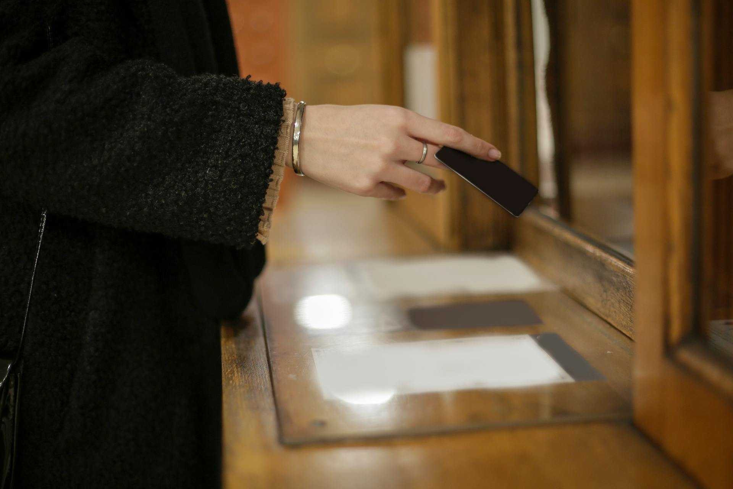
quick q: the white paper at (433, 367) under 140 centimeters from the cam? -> yes
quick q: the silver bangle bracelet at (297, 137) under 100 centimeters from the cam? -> yes
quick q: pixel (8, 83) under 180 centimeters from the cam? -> yes
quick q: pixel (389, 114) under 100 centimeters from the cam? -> yes
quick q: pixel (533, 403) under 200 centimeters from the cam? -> yes
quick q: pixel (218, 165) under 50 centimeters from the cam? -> no
